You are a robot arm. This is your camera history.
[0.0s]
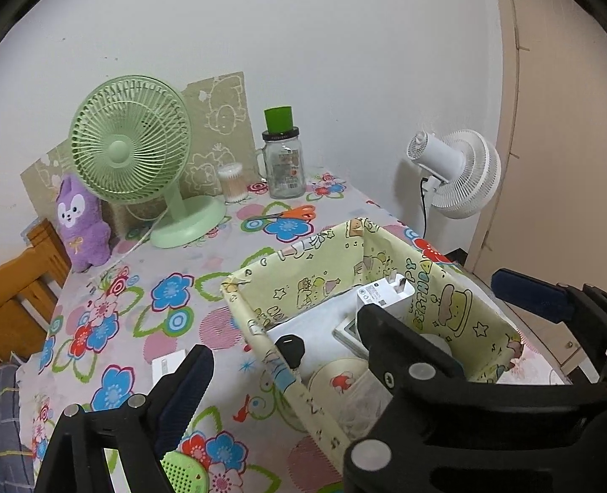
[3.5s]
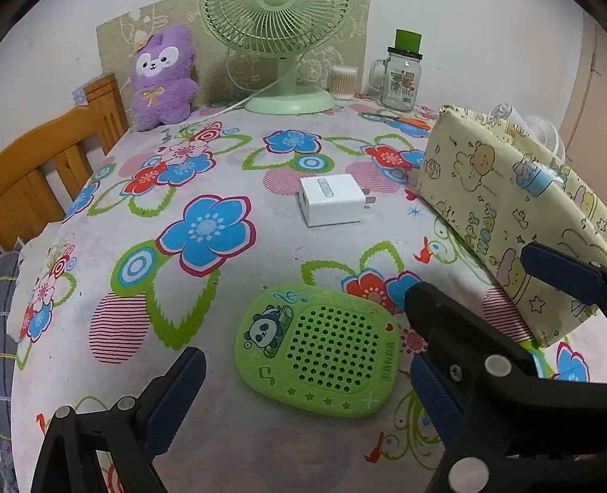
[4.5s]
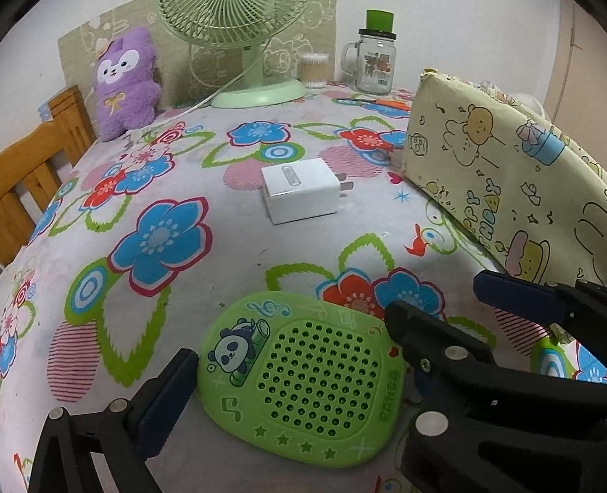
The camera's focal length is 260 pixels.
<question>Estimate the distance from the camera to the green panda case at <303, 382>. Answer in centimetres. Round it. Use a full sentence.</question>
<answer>From the viewpoint of this photo, the green panda case at <303, 382> is 9 centimeters away.</answer>
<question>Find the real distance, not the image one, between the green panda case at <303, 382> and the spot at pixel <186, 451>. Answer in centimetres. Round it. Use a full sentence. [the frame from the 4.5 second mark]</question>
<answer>The estimated distance from the spot at pixel <186, 451> to the green panda case at <303, 382> is 6 centimeters.</answer>
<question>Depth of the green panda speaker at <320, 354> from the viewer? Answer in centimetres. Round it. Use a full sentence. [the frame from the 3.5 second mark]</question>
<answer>The distance from the camera to the green panda speaker at <320, 354> is 13 centimeters.</answer>
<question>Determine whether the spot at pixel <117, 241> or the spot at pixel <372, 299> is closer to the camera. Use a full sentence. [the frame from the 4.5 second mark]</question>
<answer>The nearer to the camera, of the spot at pixel <117, 241> and the spot at pixel <372, 299>, is the spot at pixel <372, 299>.</answer>
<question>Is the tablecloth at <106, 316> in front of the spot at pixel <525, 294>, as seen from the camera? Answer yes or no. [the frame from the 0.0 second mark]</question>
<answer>no</answer>
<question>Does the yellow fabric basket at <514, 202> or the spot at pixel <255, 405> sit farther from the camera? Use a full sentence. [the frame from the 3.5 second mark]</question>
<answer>Of the yellow fabric basket at <514, 202> and the spot at pixel <255, 405>, the more remote from the camera is the yellow fabric basket at <514, 202>.</answer>
